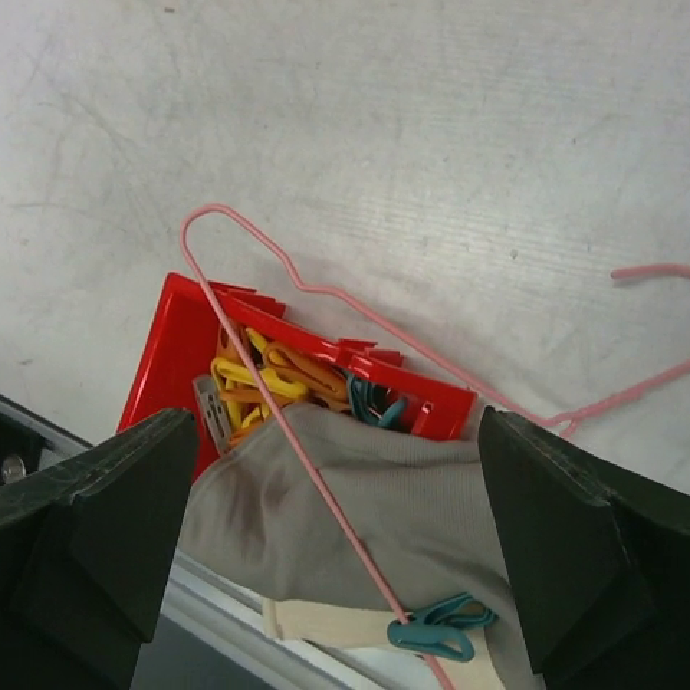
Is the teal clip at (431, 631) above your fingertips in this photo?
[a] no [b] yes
a
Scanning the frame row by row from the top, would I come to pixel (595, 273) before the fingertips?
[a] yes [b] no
a
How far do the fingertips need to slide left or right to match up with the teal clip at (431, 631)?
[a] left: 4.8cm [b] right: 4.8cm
b
